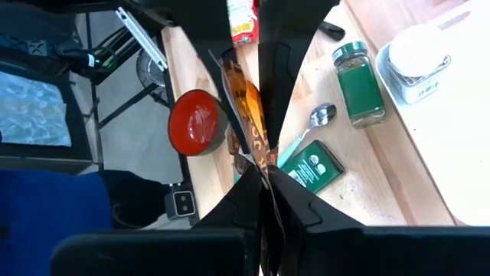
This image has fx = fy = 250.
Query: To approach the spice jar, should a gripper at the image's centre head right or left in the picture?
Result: right
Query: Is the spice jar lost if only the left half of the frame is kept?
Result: yes
